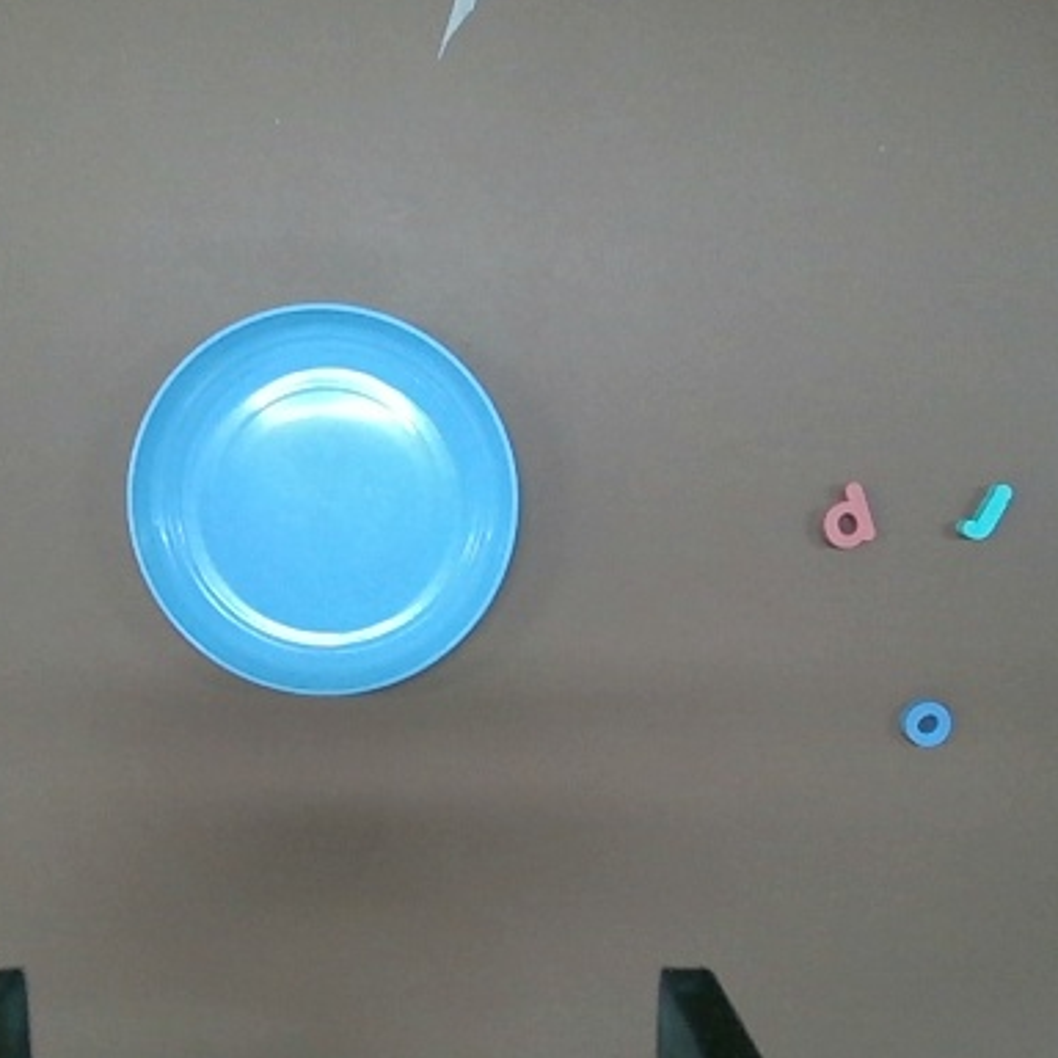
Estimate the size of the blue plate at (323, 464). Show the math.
Actual size ≈ 19.6 cm
Edge pixels: (322, 304), (322, 692)
Size in the image = 692 - 304 = 388 px
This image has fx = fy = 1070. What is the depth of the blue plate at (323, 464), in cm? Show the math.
Distance = focal length × actual size / size in the image = 1070 × 19.6 / 388 = 54.1 cm
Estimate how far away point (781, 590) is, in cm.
56.7
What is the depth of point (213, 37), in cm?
53.1
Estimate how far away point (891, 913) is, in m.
0.588
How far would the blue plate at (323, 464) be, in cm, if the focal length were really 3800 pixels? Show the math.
Distance = focal length × actual size / size in the image = 3800 × 19.6 / 388 = 192.0 cm
